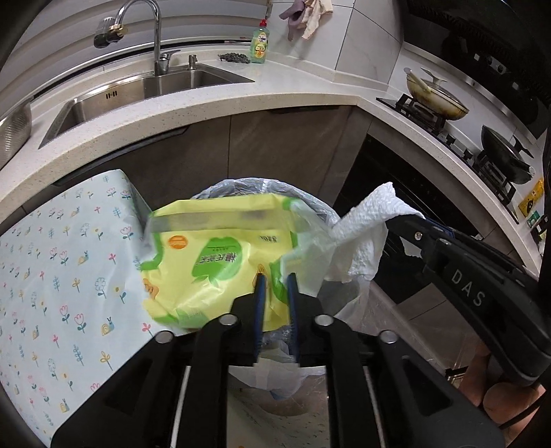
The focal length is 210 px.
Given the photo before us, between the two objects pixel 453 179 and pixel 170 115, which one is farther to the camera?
pixel 453 179

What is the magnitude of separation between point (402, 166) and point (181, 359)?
801 mm

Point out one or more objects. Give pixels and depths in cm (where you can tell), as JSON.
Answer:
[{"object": "yellow-green plastic snack bag", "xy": [214, 261]}, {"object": "pan", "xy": [434, 100], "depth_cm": 54.4}, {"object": "sink", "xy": [137, 92], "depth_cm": 54.4}, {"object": "floral cloth", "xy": [62, 269]}]

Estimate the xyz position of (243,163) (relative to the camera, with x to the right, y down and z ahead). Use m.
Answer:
(-0.088, -0.164, 0.554)

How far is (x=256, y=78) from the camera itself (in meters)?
0.510

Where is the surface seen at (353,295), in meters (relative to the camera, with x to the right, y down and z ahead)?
(0.087, 0.081, 0.219)

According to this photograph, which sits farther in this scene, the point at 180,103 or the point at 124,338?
the point at 180,103

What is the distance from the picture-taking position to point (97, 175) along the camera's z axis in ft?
0.878

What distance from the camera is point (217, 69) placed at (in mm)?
570

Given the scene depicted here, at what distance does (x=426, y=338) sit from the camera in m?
0.800

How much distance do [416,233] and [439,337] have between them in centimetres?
111.9

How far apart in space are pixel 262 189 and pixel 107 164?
0.291 metres

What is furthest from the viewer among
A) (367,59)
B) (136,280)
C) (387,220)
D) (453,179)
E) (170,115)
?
(367,59)

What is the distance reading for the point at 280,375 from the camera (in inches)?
5.54

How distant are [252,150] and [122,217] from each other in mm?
392

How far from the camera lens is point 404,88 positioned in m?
0.880

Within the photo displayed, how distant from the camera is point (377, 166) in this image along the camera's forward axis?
28.65 inches

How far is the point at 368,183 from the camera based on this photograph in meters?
0.794
